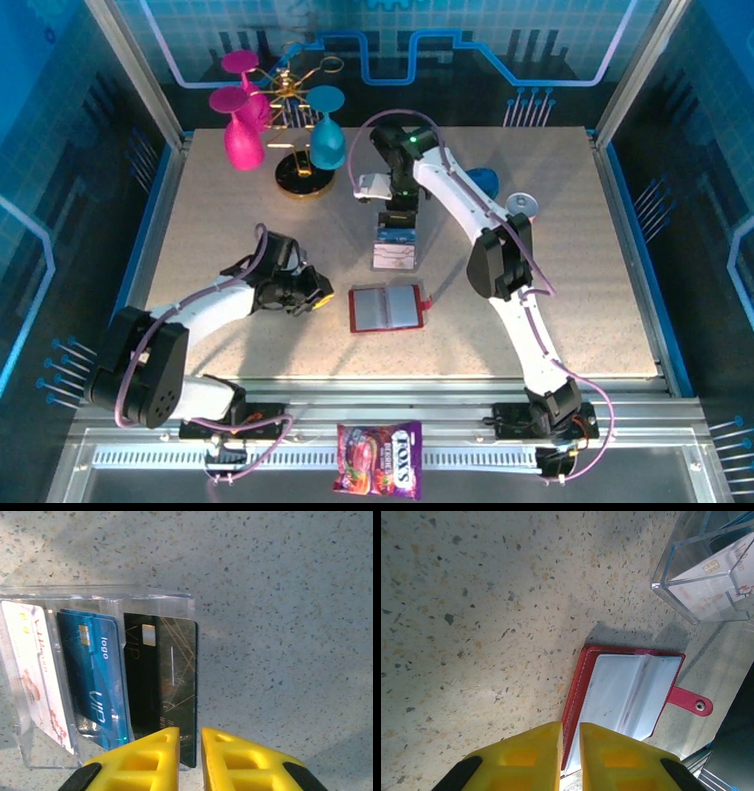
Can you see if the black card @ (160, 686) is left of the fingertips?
Yes

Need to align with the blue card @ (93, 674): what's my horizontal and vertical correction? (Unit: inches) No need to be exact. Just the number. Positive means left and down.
(2, 0)

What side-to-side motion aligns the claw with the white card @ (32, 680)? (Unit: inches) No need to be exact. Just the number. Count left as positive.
4

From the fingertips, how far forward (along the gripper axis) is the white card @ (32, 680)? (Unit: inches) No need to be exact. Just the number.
2

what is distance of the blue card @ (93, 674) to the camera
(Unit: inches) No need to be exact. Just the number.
5

